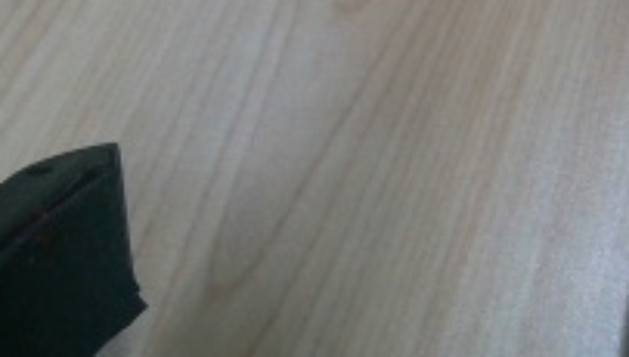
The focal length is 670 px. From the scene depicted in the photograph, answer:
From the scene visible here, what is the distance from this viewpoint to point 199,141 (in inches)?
4.69

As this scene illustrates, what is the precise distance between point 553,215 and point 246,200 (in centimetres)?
5.1

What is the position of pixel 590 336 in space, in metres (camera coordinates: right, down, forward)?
(0.041, 0.024, 0.098)

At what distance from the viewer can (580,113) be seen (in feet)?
0.373

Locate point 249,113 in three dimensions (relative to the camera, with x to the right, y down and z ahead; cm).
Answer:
(-1.1, -1.2, 12.0)

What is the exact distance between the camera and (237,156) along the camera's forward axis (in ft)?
0.384

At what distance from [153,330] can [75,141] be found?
0.125 ft

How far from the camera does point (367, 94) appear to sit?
12.0 cm

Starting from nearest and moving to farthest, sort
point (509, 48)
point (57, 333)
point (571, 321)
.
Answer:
point (57, 333) → point (571, 321) → point (509, 48)

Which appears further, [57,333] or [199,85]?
[199,85]

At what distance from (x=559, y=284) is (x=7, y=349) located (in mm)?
76

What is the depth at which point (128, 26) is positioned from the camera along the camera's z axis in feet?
0.432

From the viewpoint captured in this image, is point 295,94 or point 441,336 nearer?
point 441,336

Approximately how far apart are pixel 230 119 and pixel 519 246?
5.4 centimetres

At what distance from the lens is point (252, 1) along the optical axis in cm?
13.1

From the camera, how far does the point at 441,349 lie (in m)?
0.100

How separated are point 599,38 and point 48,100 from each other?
0.102 meters

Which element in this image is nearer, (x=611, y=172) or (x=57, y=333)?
(x=57, y=333)

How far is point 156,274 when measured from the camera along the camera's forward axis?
11.0 centimetres

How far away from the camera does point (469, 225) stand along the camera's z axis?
0.107 meters

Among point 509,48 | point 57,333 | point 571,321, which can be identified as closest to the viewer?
point 57,333

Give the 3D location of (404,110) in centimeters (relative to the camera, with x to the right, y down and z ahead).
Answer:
(1.6, -1.2, 11.7)

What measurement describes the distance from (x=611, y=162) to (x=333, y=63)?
0.052 metres
